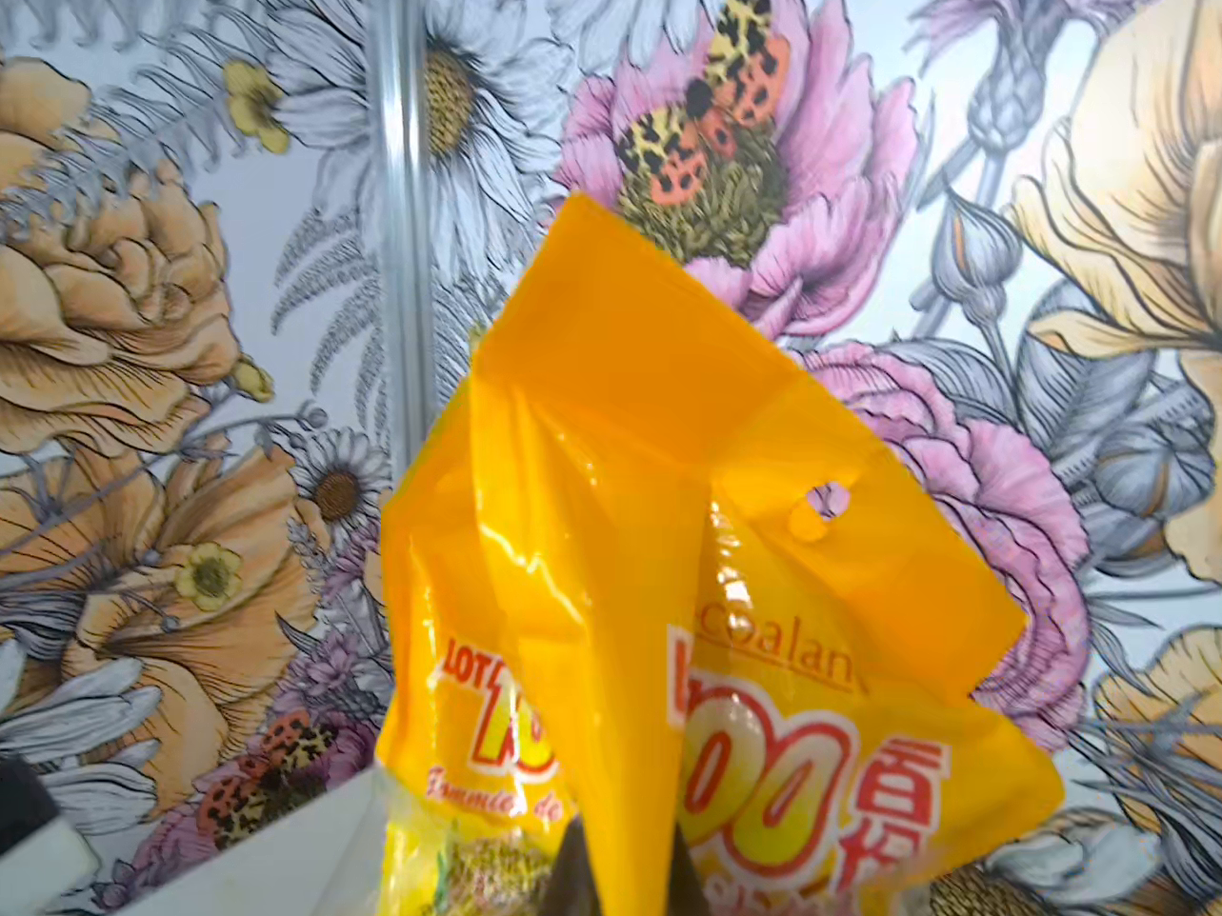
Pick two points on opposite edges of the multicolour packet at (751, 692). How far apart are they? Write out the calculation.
Physical size ≈ 12.1 cm
Endpoints: (387, 603), (1051, 765)
Apparent size = √((1051 - 387)² + (765 - 603)²) = 683 px
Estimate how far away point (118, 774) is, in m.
0.600
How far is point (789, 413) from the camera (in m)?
0.110
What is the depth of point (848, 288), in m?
0.438
